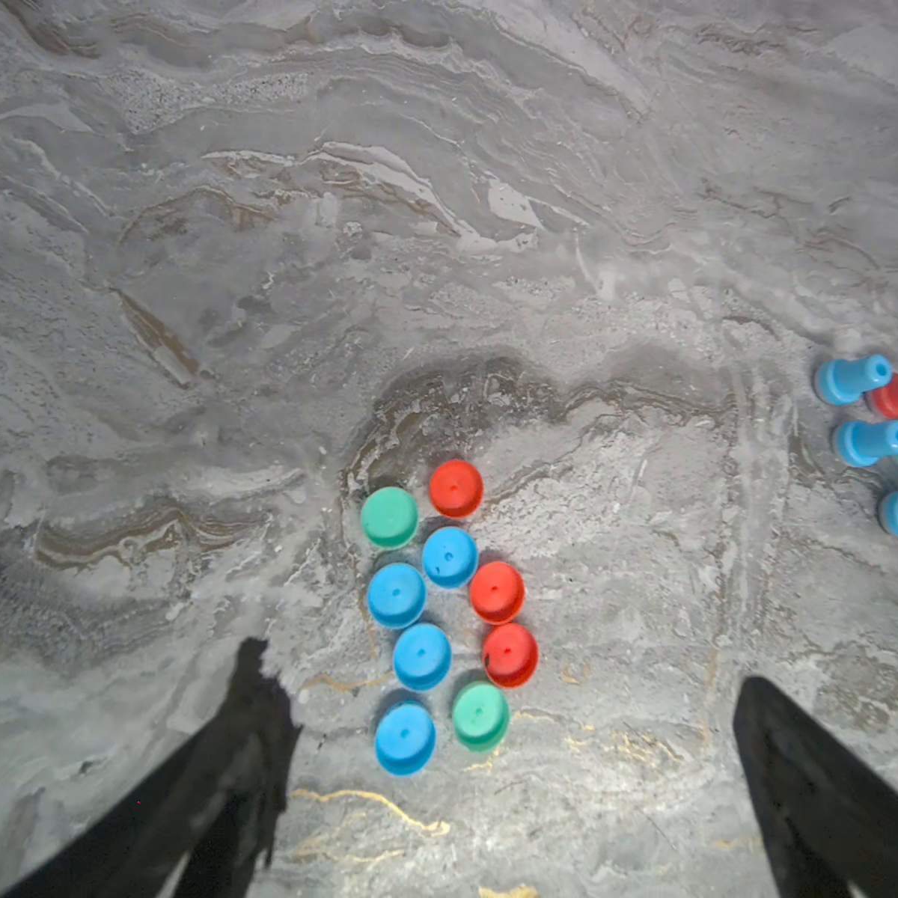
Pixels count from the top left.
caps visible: yep
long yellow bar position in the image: not in view
